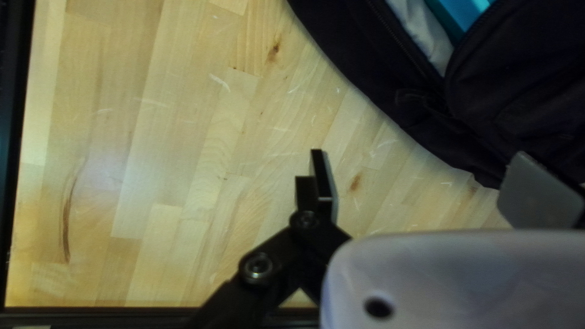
the surface at (454, 224) observed depth: 45.2 cm
the surface at (405, 34) observed depth: 26.0 cm
the surface at (476, 95) observed depth: 26.7 cm
the surface at (342, 265) observed depth: 8.4 cm
the surface at (348, 173) observed depth: 35.1 cm
the surface at (116, 57) observed depth: 23.4 cm
true distance the surface at (405, 34) to the surface at (348, 173): 15.1 cm
viewer distance to the surface at (458, 309): 6.6 cm
